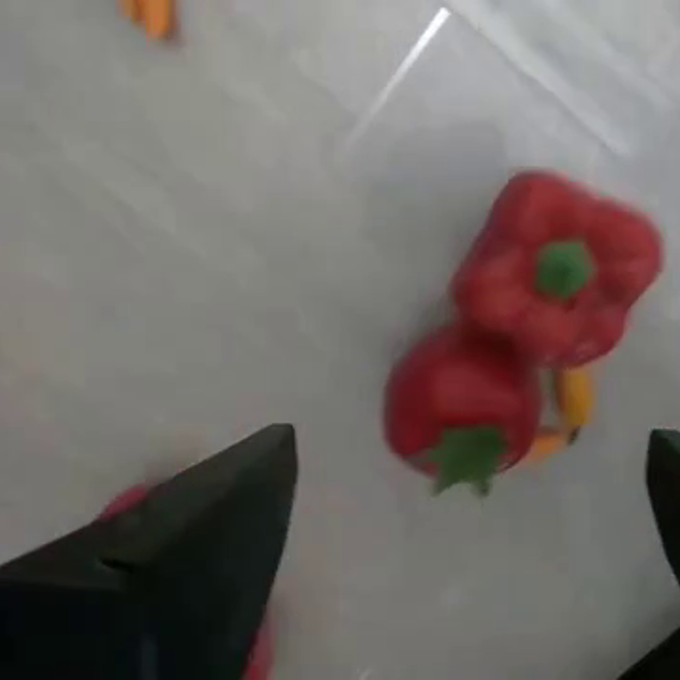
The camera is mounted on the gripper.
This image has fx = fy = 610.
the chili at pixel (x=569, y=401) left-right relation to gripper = right
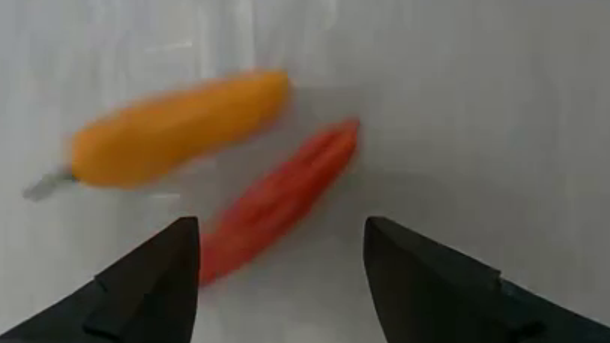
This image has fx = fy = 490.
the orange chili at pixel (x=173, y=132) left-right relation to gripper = left
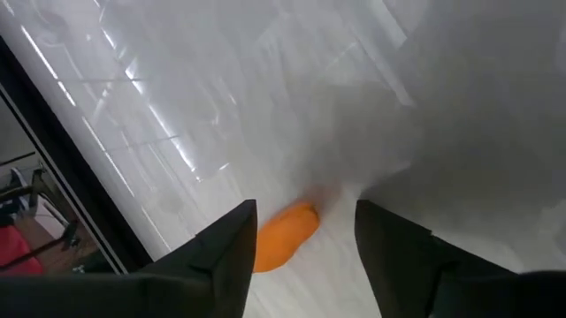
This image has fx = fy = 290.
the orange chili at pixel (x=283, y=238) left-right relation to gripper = left
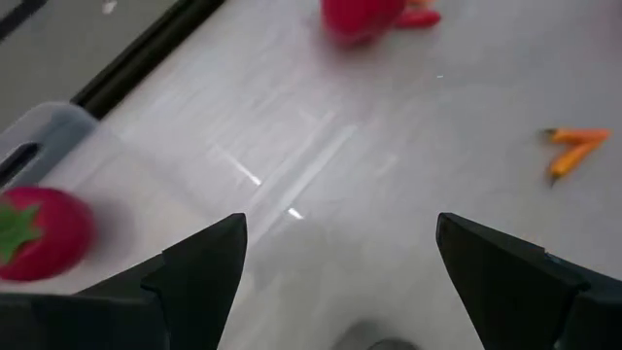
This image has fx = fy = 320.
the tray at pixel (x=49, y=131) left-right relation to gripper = left
